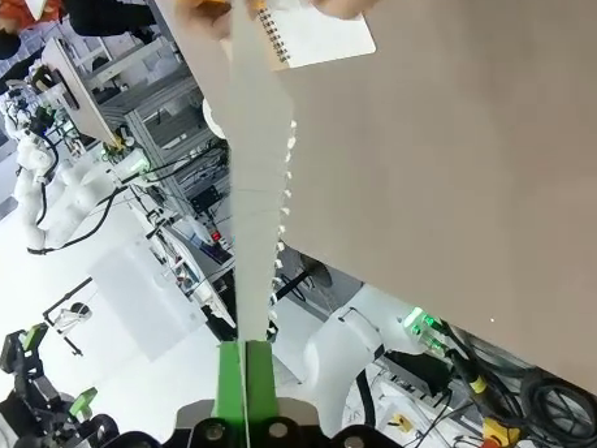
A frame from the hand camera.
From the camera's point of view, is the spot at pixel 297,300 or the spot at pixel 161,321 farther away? the spot at pixel 297,300
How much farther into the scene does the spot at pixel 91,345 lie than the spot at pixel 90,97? 0.70 m
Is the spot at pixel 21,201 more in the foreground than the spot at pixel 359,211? no
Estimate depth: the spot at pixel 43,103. 2.49 m
